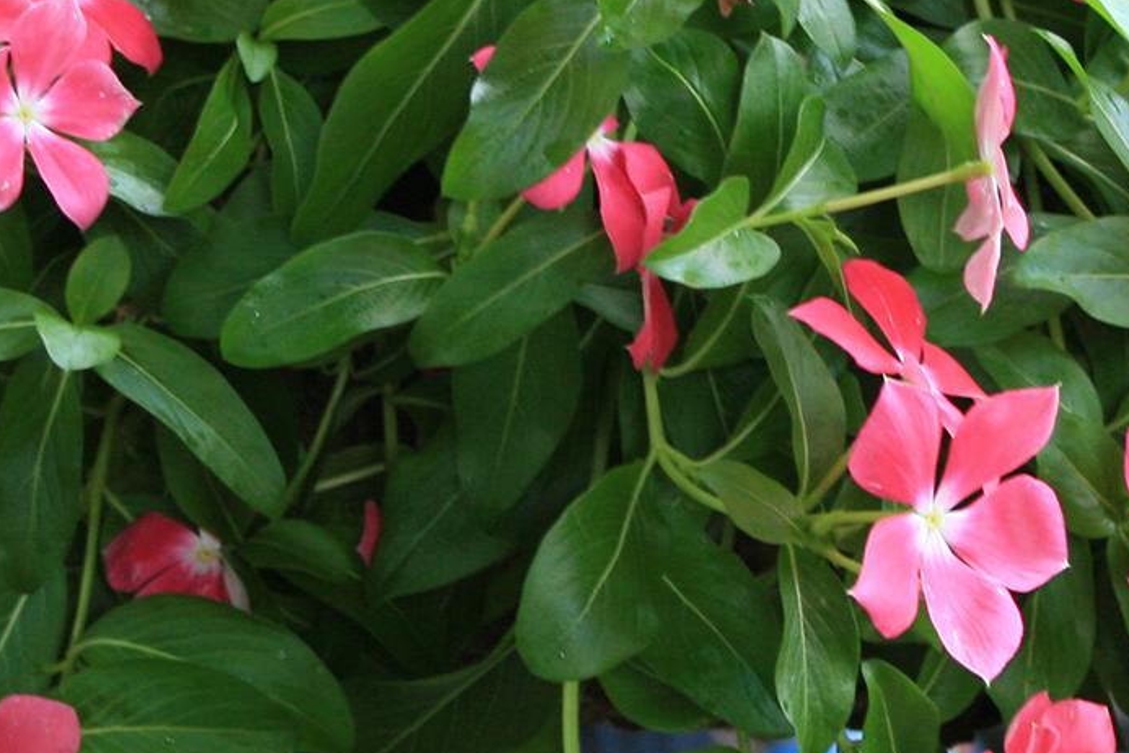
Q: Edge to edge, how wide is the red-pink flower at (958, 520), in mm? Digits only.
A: 43
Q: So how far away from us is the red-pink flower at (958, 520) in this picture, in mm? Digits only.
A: 796
